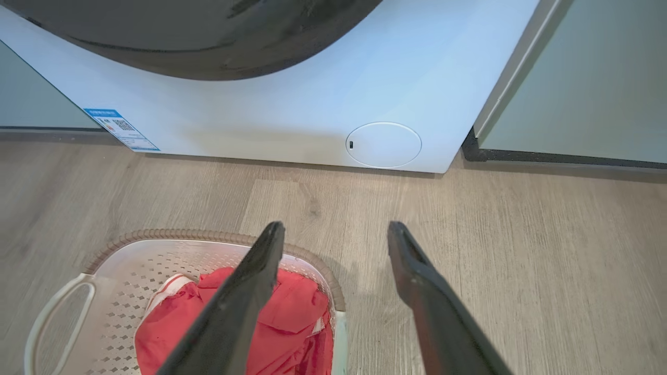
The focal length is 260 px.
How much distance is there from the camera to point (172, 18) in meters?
0.219

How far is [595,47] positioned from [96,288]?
56.5 cm

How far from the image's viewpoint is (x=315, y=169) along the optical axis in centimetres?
48.7

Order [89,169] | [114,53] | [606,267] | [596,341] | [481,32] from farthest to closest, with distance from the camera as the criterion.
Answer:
[89,169]
[606,267]
[596,341]
[114,53]
[481,32]

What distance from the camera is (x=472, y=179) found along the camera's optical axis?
0.455 meters

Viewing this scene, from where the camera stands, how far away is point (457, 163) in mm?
471

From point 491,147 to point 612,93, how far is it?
14.2cm

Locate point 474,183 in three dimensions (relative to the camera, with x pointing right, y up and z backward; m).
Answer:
(0.255, 0.005, -0.452)

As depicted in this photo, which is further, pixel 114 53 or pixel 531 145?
pixel 531 145

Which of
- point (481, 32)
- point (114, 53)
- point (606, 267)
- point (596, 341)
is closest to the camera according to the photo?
point (481, 32)

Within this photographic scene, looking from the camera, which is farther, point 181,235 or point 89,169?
point 89,169

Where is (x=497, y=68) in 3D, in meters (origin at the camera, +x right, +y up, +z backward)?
(0.165, 0.116, -0.248)

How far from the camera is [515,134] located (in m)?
0.346

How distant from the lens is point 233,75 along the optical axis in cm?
24.8

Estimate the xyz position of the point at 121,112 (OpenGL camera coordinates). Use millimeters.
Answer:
(-326, 114, -392)

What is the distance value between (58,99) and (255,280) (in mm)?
565

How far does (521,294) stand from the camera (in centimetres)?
36.3

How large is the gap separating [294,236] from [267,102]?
219mm

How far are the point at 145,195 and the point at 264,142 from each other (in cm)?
28.0

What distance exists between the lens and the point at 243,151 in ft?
1.484

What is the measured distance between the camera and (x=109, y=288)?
0.283 m

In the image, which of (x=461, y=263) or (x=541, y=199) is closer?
(x=461, y=263)

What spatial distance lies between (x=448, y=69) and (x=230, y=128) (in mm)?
308
